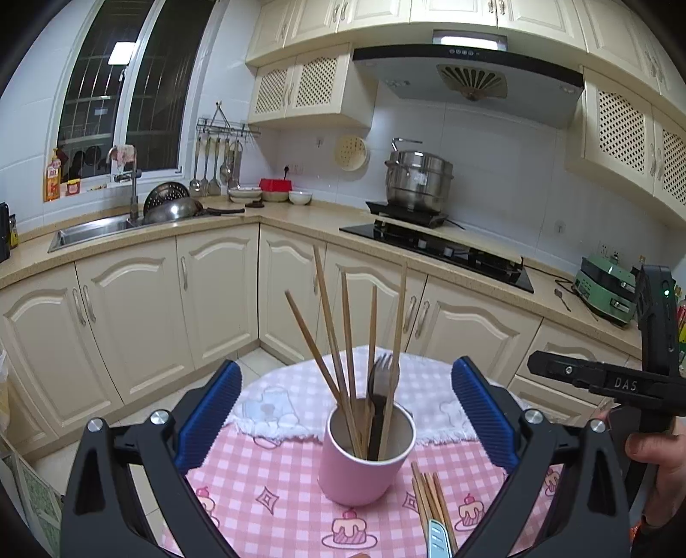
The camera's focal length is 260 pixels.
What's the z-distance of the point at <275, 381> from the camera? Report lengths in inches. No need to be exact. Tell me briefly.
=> Its depth is about 15 inches.
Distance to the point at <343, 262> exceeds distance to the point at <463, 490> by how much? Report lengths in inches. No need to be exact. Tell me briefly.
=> My estimate is 30 inches.
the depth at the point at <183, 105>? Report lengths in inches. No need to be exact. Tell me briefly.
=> The point at <183, 105> sits about 42 inches away.
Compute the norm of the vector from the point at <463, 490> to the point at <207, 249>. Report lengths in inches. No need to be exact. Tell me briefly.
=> Looks like 44 inches.
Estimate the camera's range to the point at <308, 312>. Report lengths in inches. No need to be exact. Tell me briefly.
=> Looks like 46 inches.
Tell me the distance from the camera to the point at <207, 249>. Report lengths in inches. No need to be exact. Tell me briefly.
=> Estimated at 39 inches.
